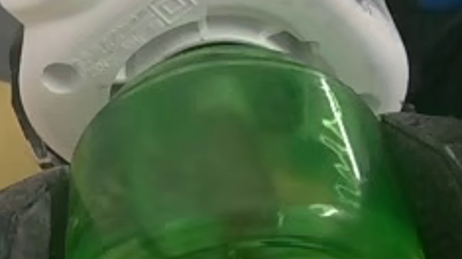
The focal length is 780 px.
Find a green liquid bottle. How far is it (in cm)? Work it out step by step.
Location: (246, 244)
Opposite edges: (67, 231), (413, 231)
Size in pixels = 413 - 67 = 346 px
True size ≈ 3.9 cm
Distance from the camera = focal length · true size / size in pixels = 780 · 3.9 / 346 = 8.8 cm
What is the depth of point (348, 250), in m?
0.082
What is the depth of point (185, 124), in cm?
9.0
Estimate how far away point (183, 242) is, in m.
0.081
